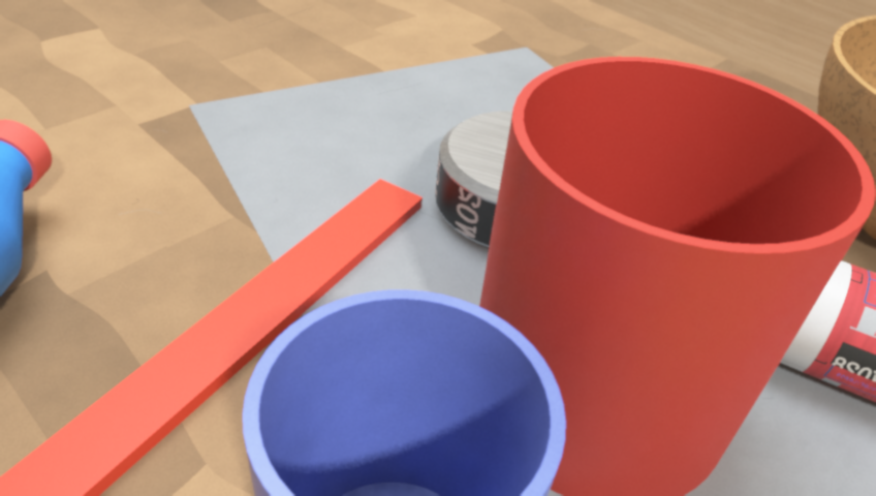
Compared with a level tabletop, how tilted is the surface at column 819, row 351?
Approximately 86 deg

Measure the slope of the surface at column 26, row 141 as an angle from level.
Approximately 46 deg

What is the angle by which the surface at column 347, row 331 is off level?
Approximately 90 deg

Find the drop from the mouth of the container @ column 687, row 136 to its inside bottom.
Approximately 115 mm

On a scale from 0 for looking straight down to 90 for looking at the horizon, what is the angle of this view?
Approximately 49 deg

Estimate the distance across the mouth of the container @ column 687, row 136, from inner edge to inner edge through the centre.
Approximately 98 mm

